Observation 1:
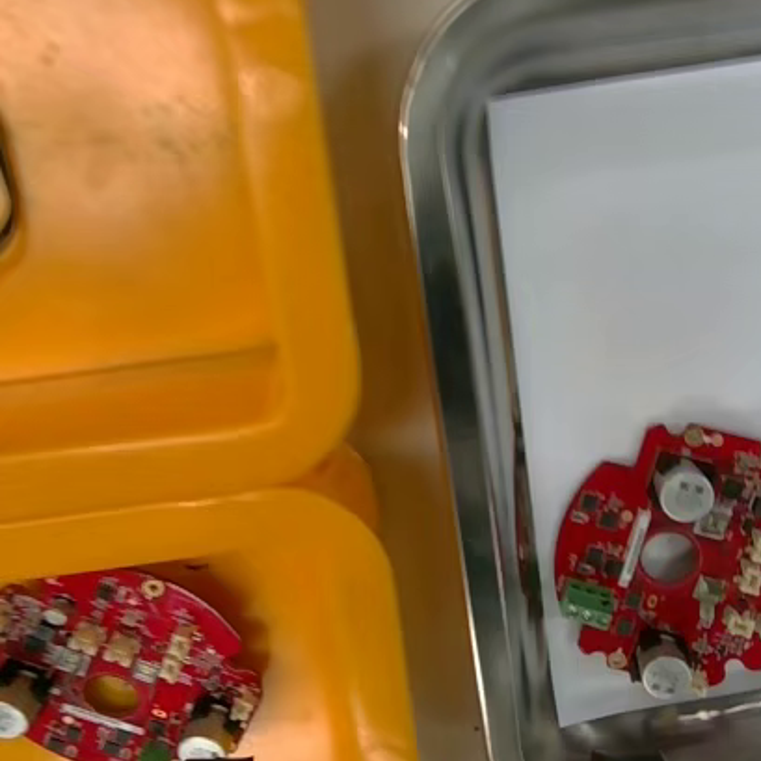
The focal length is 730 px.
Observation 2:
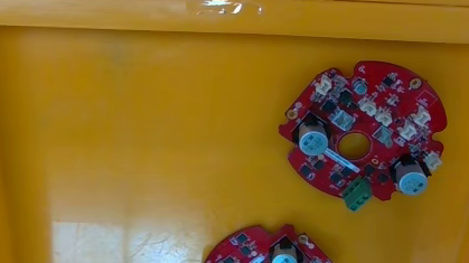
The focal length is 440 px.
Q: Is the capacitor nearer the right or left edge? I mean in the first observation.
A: right
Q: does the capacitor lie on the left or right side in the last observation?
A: right
